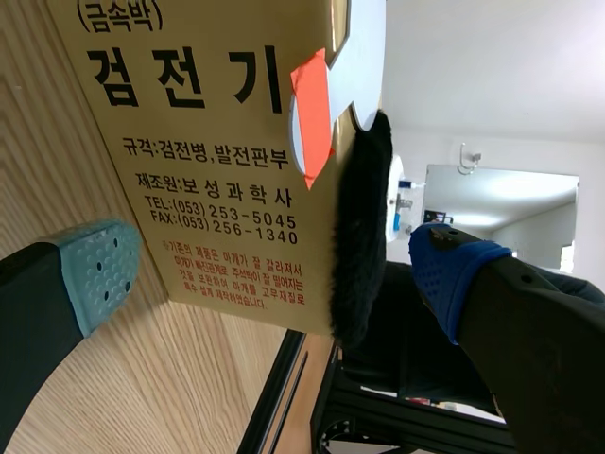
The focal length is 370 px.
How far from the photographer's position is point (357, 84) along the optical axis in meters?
0.133

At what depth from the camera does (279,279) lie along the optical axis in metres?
0.167

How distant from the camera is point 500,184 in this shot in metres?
2.442

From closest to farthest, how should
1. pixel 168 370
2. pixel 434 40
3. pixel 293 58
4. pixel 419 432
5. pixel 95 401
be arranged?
pixel 293 58
pixel 95 401
pixel 168 370
pixel 419 432
pixel 434 40

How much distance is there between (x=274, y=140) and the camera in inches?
5.02

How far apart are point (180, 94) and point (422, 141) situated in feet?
8.234

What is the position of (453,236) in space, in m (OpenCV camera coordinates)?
(0.041, 0.003, 0.103)

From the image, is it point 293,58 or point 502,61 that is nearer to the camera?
point 293,58

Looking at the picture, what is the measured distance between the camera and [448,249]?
100 millimetres

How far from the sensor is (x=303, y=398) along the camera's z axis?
56.7cm

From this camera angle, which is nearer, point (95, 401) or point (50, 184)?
point (50, 184)

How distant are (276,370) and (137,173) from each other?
14.19 inches

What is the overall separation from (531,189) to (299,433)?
2440 millimetres

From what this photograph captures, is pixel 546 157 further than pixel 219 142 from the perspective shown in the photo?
Yes

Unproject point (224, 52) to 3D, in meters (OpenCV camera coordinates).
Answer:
(-0.026, -0.054, 0.114)

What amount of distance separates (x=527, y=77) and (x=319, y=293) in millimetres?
1918

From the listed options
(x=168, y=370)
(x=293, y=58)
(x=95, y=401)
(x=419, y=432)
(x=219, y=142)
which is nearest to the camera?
(x=293, y=58)

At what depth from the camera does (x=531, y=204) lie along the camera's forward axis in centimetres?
255.5

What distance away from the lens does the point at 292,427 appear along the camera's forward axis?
515 mm

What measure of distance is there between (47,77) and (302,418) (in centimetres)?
57.9

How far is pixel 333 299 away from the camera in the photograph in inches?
6.23

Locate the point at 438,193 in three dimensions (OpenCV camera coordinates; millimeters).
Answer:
(951, -229, 2699)

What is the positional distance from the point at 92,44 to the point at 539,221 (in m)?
2.893
